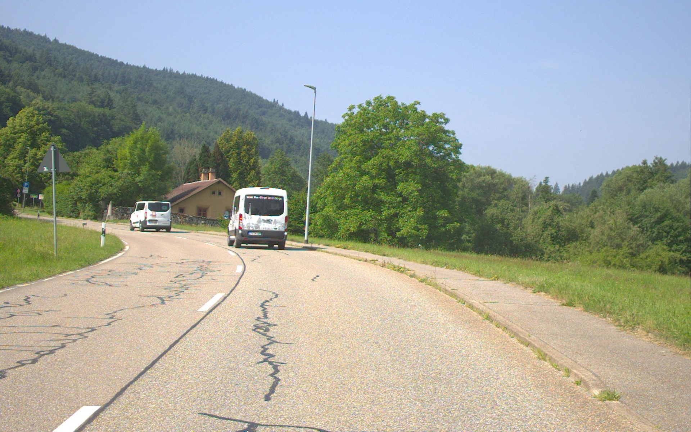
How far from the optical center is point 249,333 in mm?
14263

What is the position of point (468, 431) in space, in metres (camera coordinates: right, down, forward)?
(0.83, 1.45, 8.22)

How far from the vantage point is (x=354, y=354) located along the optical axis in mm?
12313

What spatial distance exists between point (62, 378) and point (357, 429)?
334 centimetres

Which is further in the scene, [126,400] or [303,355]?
[303,355]

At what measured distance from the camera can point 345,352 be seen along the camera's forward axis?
1246 cm

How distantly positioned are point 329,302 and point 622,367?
8735 mm

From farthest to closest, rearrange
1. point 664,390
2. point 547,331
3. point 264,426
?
point 547,331 → point 664,390 → point 264,426

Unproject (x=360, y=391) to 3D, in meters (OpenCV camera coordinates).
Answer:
(0.14, 1.44, 9.96)

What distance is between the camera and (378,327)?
601 inches

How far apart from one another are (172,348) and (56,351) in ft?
3.83

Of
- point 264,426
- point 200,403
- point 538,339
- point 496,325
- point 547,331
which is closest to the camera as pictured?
point 264,426

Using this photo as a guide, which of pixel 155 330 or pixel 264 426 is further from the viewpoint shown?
pixel 155 330

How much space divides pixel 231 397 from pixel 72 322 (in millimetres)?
6242

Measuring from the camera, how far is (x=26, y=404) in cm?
911

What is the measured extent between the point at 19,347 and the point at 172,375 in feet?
8.53

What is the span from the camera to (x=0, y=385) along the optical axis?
1005cm

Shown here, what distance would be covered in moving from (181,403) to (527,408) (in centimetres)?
258

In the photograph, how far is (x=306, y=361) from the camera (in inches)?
468

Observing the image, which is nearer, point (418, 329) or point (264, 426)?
point (264, 426)

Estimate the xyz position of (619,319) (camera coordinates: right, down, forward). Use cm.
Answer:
(354, 137, 1575)

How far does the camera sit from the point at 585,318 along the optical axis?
1619cm

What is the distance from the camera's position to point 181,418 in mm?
8698
